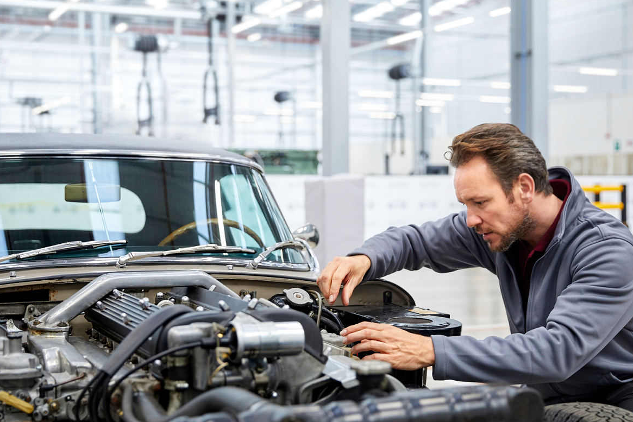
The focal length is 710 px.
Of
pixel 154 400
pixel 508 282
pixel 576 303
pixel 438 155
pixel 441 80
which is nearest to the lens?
pixel 154 400

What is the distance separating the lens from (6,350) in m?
2.03

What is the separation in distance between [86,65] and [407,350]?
2420 cm

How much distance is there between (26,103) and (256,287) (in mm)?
16976

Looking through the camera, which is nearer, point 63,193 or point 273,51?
point 63,193

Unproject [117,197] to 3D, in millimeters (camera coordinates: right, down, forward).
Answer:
(-827, -54, 2944)

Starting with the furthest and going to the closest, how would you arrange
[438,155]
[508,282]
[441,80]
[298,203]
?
[438,155], [441,80], [298,203], [508,282]

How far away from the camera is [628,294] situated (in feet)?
7.13

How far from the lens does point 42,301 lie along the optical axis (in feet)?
8.65

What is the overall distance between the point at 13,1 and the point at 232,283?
924 centimetres

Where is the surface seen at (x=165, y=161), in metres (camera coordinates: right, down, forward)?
(-0.67, -0.22, 3.16)

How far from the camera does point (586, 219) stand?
7.77 feet

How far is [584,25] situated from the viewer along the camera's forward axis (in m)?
24.0

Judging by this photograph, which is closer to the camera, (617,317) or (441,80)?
(617,317)

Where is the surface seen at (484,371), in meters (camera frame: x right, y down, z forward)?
(0.48, 0.46, 2.02)

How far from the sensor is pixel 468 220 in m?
2.41

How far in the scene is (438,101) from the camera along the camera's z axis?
2283 cm

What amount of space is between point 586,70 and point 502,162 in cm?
1755

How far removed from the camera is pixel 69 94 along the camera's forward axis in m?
21.8

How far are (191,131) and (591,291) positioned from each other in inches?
457

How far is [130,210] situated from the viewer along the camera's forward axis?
2.89 metres

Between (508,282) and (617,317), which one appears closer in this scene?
(617,317)

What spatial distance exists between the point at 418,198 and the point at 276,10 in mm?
5283
